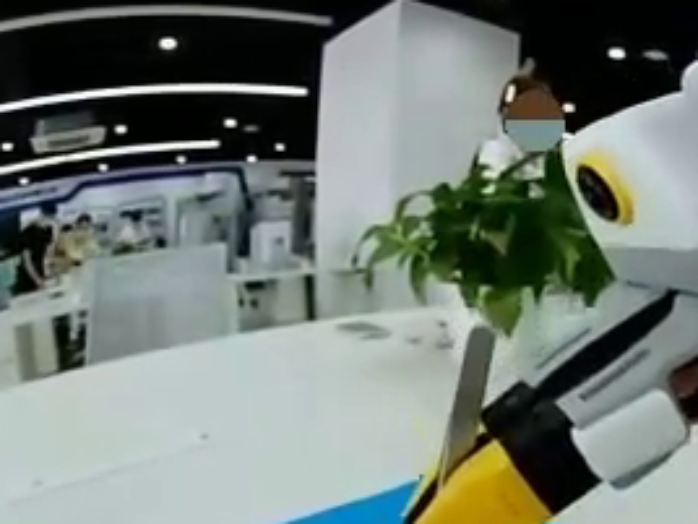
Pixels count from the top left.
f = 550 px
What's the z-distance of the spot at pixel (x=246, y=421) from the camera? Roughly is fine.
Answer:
2 feet
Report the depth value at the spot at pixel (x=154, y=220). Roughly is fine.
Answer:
17 feet
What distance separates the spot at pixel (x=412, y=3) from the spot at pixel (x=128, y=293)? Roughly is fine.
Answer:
8 feet
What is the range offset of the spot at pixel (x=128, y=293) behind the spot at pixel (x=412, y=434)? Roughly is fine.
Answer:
3 feet
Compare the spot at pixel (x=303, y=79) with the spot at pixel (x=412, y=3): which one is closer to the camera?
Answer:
The spot at pixel (x=412, y=3)
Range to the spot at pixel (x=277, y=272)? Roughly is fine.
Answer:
11 feet
